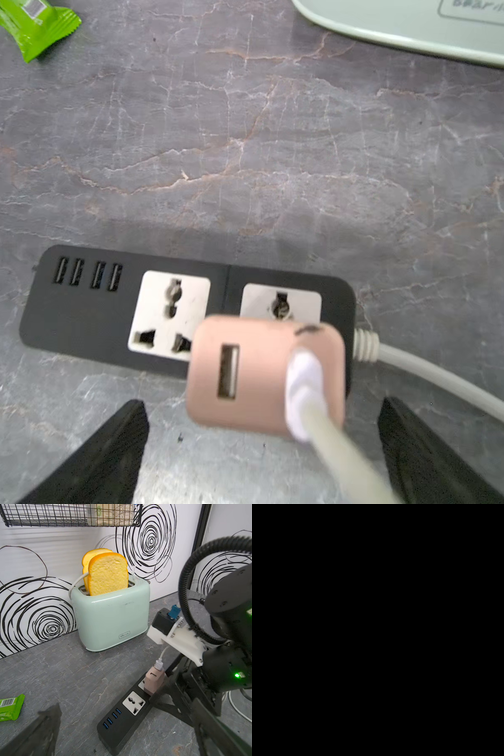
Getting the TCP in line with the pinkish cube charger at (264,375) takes 0.001 meters to the left and 0.032 meters up.
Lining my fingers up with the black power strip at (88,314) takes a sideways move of 0.085 meters to the left.
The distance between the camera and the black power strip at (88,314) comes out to 0.133 meters.
